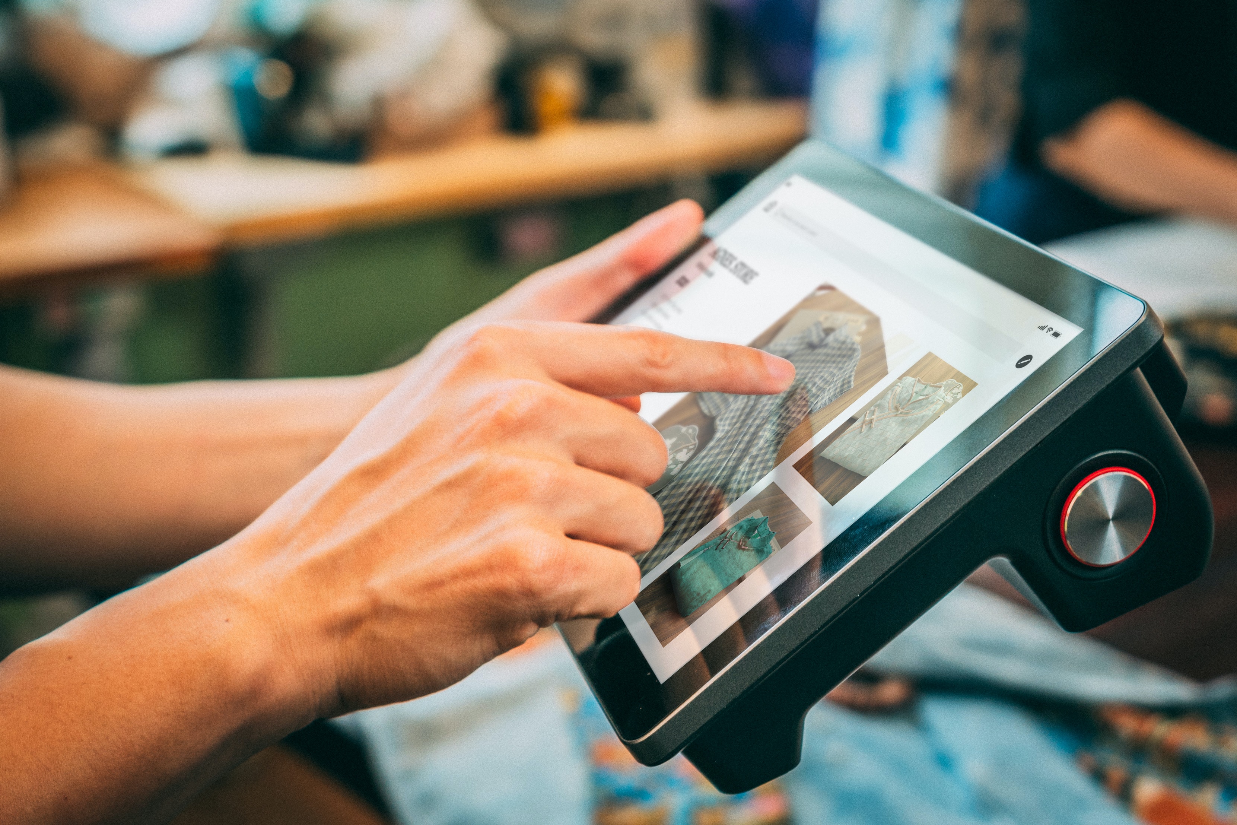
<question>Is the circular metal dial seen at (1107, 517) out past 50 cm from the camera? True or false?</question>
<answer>False.</answer>
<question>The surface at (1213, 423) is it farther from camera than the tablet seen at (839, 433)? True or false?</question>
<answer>True.</answer>
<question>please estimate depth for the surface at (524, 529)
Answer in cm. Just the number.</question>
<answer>33.8</answer>
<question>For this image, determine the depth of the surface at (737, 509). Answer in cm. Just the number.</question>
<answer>35.6</answer>
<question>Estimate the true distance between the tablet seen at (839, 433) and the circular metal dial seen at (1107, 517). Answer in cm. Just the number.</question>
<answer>8.9</answer>
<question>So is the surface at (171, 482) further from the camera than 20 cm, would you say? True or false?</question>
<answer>True.</answer>
